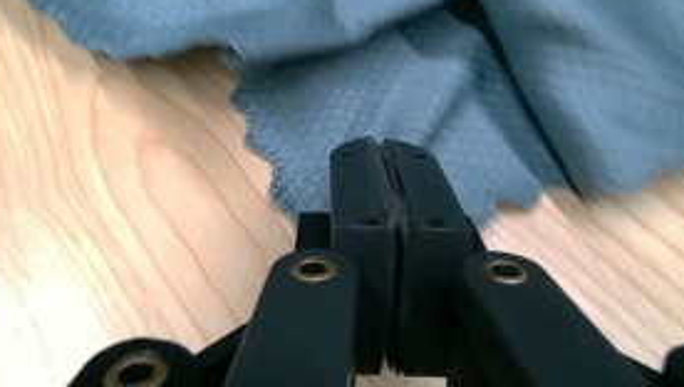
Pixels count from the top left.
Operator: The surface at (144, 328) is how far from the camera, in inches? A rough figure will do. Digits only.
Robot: 4
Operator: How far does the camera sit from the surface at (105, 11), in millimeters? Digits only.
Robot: 119
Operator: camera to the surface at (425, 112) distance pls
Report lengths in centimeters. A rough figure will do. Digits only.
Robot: 11
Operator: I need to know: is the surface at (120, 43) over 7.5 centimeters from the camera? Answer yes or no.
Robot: Yes
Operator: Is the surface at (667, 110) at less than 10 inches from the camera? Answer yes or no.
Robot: Yes
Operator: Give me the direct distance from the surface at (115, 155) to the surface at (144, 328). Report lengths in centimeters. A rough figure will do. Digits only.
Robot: 4
